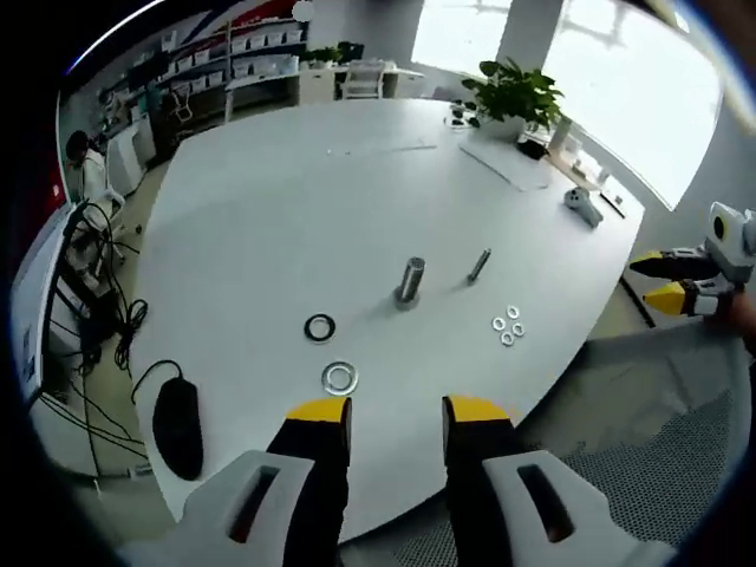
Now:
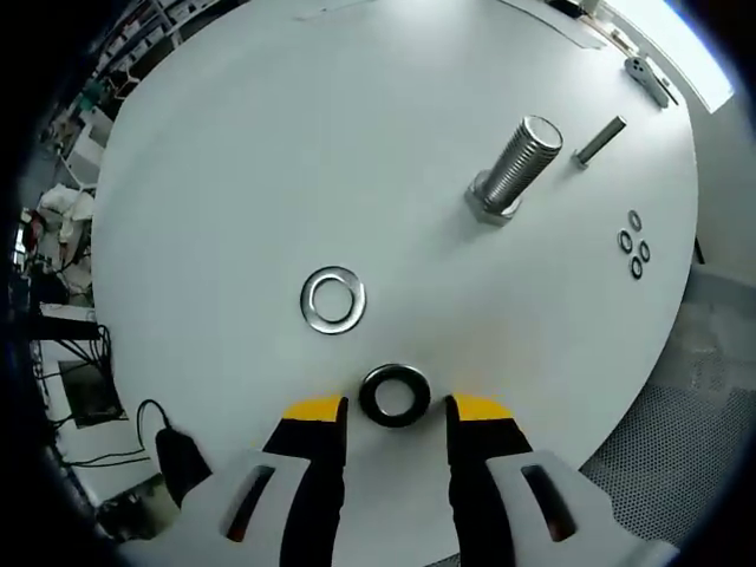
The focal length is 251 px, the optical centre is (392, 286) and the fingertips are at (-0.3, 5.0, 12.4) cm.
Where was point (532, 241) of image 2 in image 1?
[425, 319]
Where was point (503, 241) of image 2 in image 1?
[408, 317]
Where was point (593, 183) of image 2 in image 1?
[479, 291]
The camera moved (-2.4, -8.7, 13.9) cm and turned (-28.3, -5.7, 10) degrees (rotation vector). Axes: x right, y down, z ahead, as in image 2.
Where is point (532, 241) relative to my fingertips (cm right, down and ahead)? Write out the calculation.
Same point in image 1: (425, 319)
Lens distortion: too large to triangulate
Depth by eye ≈ 13.3 cm
Right of the camera ≈ 8.4 cm
Down from the camera ≈ -2.7 cm
From the fingertips = (right, down, depth) − fingertips = (8.4, -2.7, 13.3) − (-0.3, 5.0, 12.4) = (8.7, -7.7, 0.9) cm
Is that point where the fingertips would close? no
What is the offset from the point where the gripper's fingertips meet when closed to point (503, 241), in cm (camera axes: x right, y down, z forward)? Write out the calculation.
Same point in image 1: (408, 317)
Lens distortion: too large to triangulate
Depth by eye ≈ 13.3 cm
Right of the camera ≈ 6.4 cm
Down from the camera ≈ -2.6 cm
From the fingertips = (right, down, depth) − fingertips = (6.4, -2.6, 13.3) − (-0.3, 5.0, 12.4) = (6.7, -7.6, 0.9) cm
Is that point where the fingertips would close? no
